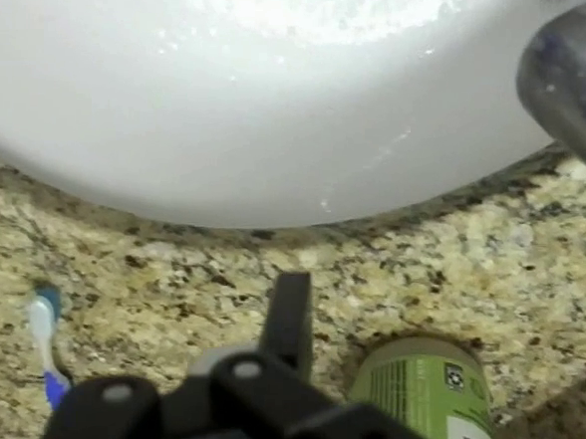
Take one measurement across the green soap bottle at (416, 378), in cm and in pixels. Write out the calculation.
True size: about 6.7 cm
Edge pixels: (368, 352), (494, 421)
Apparent size = sqrt((494 - 368)^2 + (421 - 352)^2) = 144 px
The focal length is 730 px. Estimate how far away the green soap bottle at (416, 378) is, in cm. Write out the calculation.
Distance from the camera = focal length * true size / apparent size = 730 * 6.7 / 144 = 34.0 cm
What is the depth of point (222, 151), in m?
0.363
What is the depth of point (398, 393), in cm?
32.8
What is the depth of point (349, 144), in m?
0.365
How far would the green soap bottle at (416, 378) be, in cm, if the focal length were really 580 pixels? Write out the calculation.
Distance from the camera = focal length * true size / apparent size = 580 * 6.7 / 144 = 27.0 cm
